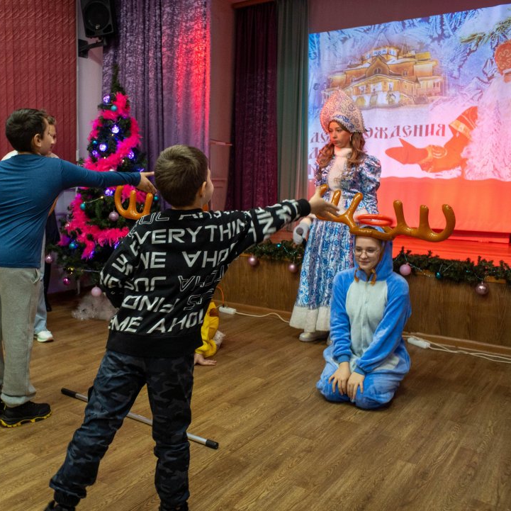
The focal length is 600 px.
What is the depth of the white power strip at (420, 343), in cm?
427.7
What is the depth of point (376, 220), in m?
3.21
